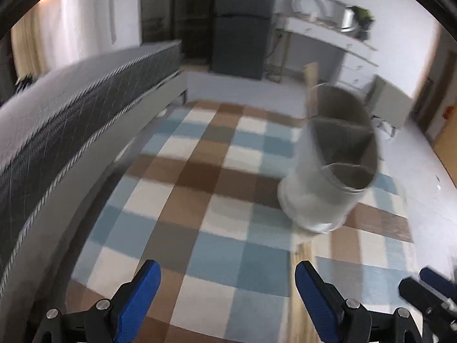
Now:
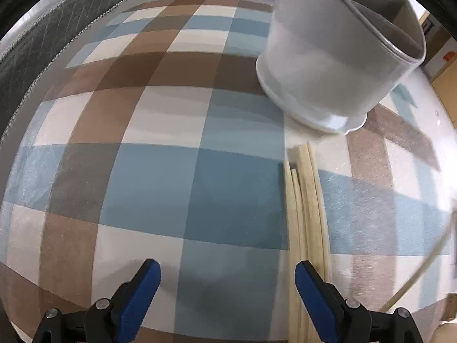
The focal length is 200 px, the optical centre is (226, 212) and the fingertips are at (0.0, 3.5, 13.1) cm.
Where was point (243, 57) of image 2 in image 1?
[271, 177]
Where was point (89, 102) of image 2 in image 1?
[171, 194]
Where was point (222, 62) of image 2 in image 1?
[258, 181]
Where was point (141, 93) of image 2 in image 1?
[209, 198]
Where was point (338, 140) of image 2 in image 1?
[323, 237]
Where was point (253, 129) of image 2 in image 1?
[274, 232]
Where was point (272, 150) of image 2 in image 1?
[284, 244]
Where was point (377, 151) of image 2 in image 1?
[351, 239]
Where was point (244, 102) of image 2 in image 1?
[271, 214]
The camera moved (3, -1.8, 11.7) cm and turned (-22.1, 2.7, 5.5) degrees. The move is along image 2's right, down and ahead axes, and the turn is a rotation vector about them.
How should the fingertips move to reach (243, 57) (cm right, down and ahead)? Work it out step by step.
Match in image 1: (271, 177)
Lens distortion: too large to triangulate
Depth ≈ 16.0 cm
Right of the camera ≈ 1.8 cm
Down from the camera ≈ -16.1 cm
Offset = (right, down, depth) − fingertips = (1.8, -16.1, 16.0) − (0.0, 3.5, 13.1) = (1.8, -19.6, 2.9) cm
Between the fingers? no
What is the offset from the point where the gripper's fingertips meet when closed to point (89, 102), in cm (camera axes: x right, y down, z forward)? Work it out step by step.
Match in image 1: (171, 194)
Lens distortion: too large to triangulate
Depth ≈ 13.6 cm
Right of the camera ≈ -13.2 cm
Down from the camera ≈ -10.7 cm
Offset = (right, down, depth) − fingertips = (-13.2, -10.7, 13.6) − (0.0, 3.5, 13.1) = (-13.2, -14.2, 0.5) cm
Between the fingers? no
